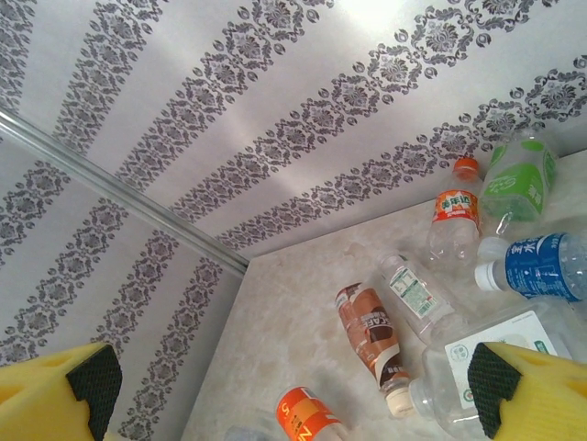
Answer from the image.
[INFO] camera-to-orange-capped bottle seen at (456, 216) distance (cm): 42
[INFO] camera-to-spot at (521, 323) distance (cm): 31
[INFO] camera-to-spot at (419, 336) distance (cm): 38
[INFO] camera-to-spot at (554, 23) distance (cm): 34
